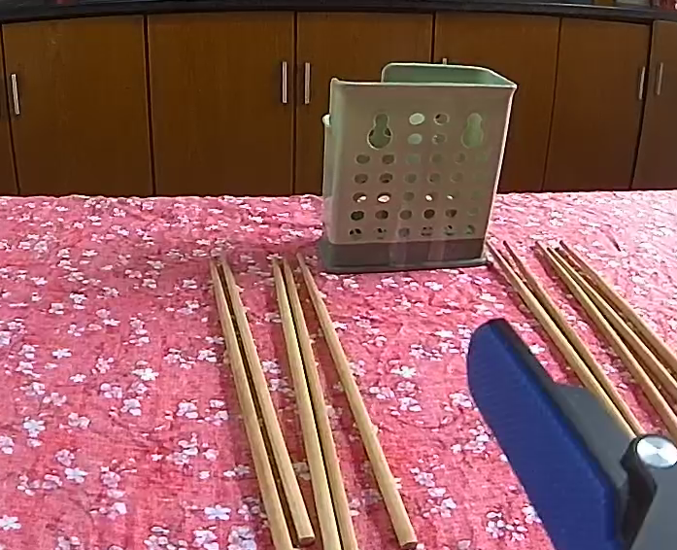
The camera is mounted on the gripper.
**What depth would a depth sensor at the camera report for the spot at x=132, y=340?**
349 mm

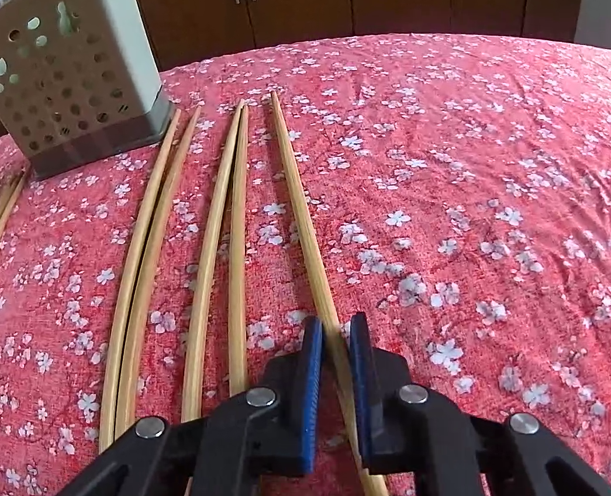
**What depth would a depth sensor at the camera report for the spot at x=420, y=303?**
132 mm

